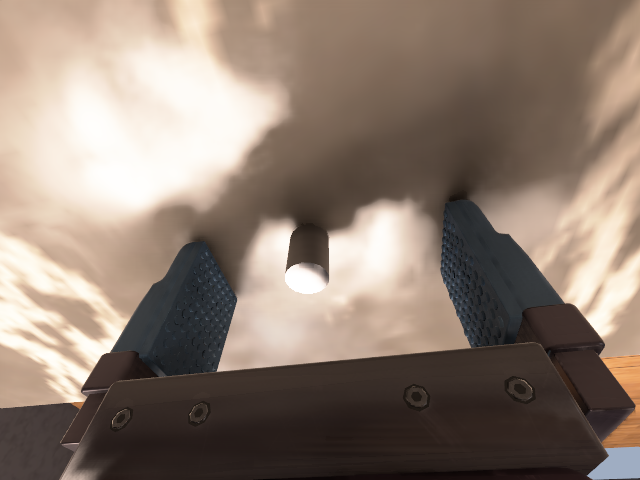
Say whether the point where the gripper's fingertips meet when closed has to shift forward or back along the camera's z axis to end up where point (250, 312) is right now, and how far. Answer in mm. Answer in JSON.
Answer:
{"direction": "forward", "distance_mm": 27}

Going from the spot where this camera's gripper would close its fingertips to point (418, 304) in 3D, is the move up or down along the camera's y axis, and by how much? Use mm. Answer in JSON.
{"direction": "down", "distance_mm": 25}

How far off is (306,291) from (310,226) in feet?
0.084

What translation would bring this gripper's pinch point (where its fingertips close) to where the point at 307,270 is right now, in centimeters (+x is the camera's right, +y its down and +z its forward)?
(-0.7, 0.3, -2.4)

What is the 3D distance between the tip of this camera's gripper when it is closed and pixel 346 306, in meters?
0.036

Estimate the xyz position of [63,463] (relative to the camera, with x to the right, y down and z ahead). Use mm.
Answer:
(-2029, 1768, 2422)

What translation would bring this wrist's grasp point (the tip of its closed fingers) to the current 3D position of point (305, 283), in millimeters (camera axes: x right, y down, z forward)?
(-8, 8, -20)

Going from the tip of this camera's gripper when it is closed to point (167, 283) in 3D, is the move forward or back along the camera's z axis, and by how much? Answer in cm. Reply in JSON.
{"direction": "back", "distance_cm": 2.4}

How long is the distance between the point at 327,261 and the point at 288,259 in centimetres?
1.4

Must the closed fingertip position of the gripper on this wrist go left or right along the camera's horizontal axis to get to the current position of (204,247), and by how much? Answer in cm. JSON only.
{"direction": "left", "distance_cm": 5.0}

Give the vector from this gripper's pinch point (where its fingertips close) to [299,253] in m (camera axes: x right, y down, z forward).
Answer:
(-0.010, -0.003, -0.022)

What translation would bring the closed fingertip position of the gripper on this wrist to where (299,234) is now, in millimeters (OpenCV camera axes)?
(-11, -10, -13)

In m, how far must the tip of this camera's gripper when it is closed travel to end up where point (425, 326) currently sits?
0.073

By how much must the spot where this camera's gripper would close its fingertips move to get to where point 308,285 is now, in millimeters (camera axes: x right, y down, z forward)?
(-7, 9, -19)

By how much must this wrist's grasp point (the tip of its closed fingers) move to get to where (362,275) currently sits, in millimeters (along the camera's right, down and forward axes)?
(16, 9, 8)

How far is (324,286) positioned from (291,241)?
22 millimetres

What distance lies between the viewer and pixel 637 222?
0.119 m

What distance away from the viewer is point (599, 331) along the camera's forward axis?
16.4 centimetres

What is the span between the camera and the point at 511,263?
0.274 ft

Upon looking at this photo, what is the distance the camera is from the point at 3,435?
2.073 metres
